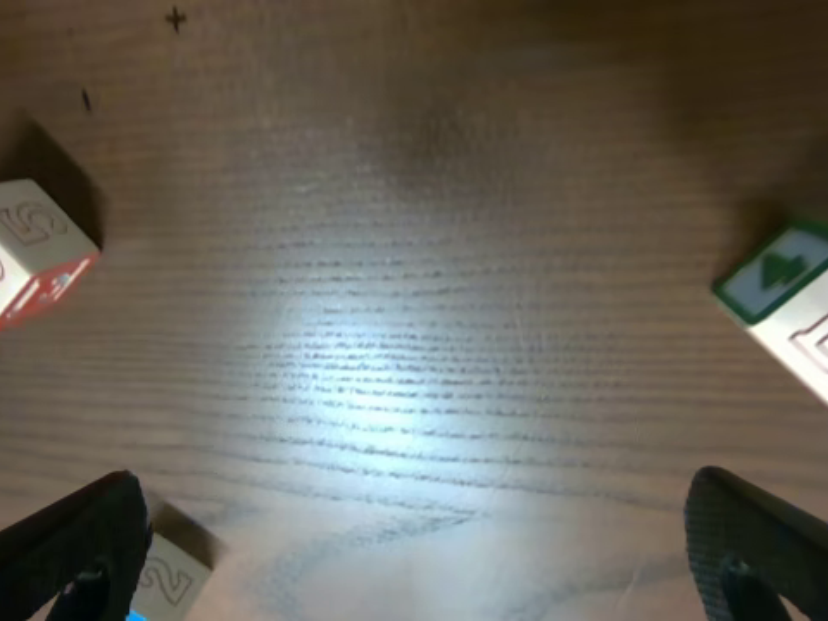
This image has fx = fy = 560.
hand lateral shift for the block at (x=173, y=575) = left by 88 millimetres
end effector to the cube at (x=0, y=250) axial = 72 millimetres
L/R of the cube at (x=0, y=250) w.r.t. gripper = left
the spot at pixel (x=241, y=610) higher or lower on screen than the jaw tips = lower
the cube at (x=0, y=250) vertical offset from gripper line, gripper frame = up by 22 millimetres
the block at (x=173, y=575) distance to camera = 209 millimetres
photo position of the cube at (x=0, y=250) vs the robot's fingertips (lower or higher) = higher
